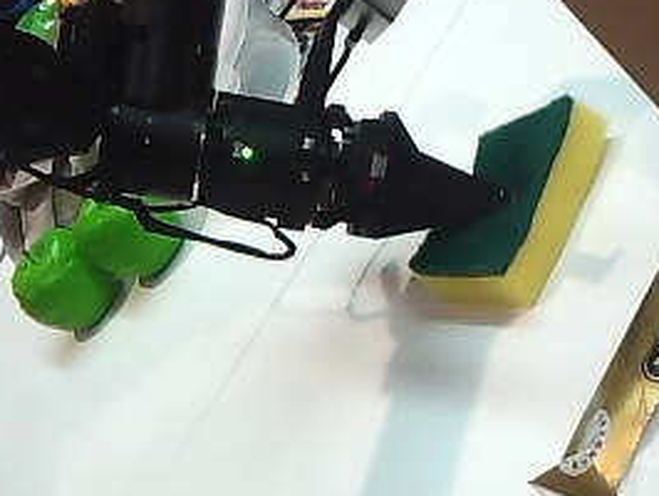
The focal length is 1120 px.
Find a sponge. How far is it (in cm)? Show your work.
Position in the image: (543, 157)
Edges: (462, 301), (575, 103)
Size in pixels = √((575 − 462)² + (301 − 103)²) = 228 px
Physical size ≈ 10.9 cm
Depth = focal length × physical size ÷ size in pixels = 1120 × 10.9 ÷ 228 = 53.5 cm
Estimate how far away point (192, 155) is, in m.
0.517
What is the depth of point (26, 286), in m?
0.909
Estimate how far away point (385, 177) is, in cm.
52.6
